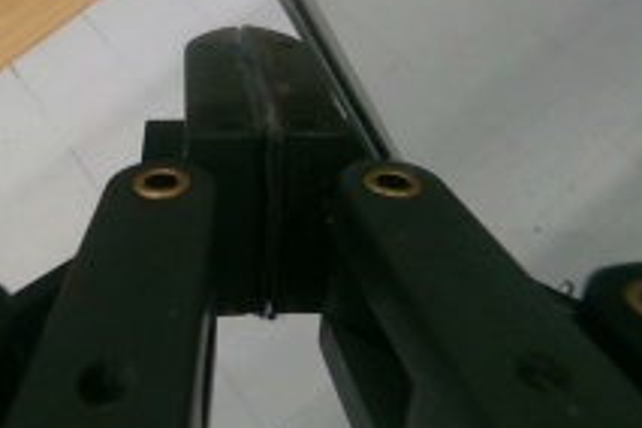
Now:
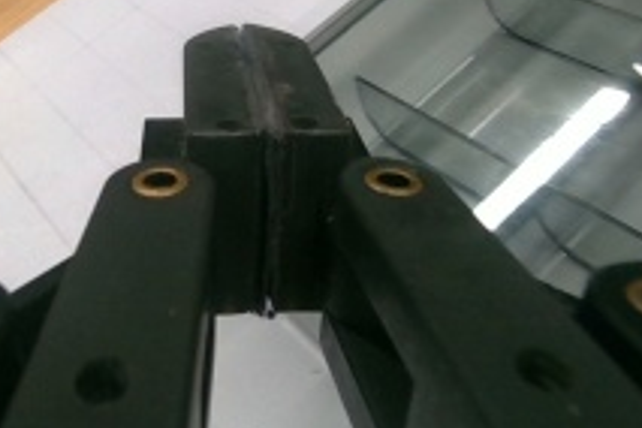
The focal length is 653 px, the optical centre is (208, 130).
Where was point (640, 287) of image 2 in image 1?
on the gripper
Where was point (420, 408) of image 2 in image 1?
on the gripper
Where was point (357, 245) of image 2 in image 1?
on the gripper
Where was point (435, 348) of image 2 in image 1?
on the gripper
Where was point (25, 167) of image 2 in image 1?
hidden
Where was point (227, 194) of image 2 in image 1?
on the gripper
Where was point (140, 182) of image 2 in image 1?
on the gripper
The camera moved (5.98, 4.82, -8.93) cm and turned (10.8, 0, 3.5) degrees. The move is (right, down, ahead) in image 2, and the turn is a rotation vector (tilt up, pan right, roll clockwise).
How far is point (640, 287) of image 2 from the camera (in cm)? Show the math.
Match in image 1: it moves with the camera, so can't triangulate
Depth ≈ 6.2 cm
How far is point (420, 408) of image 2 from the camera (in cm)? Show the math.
Match in image 1: it moves with the camera, so can't triangulate
Depth ≈ 5.9 cm
